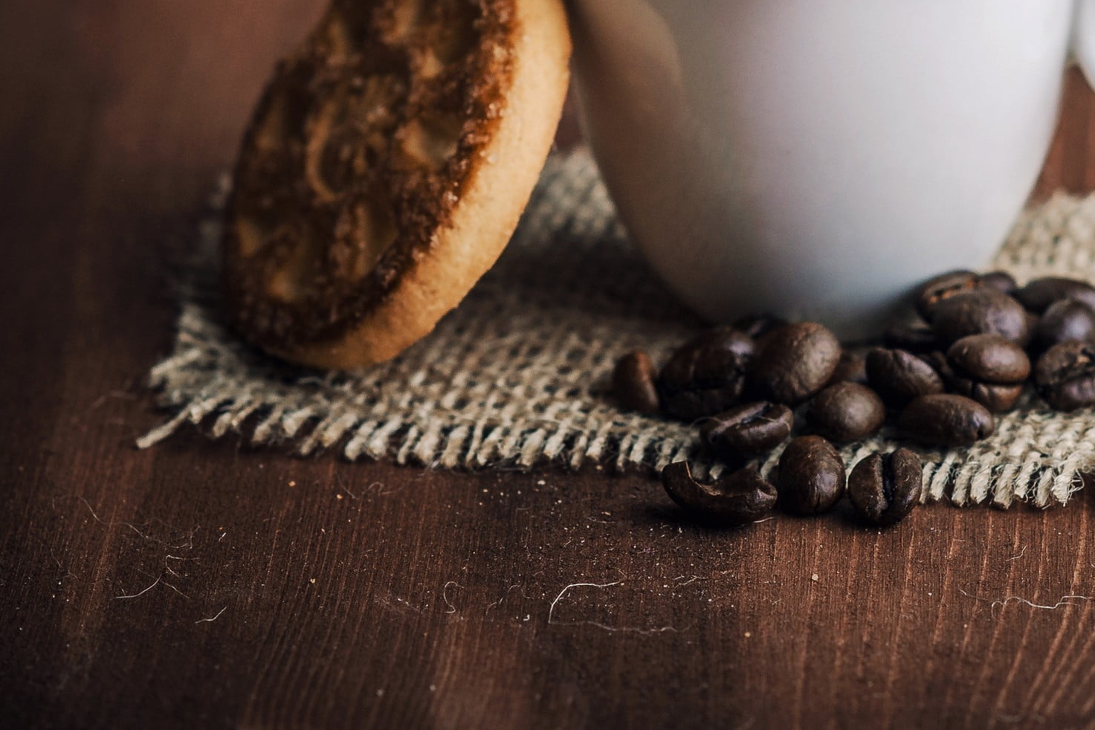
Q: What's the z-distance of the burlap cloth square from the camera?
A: It's about 33cm away.
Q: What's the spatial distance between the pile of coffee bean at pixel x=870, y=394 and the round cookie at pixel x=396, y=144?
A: Around 6cm.
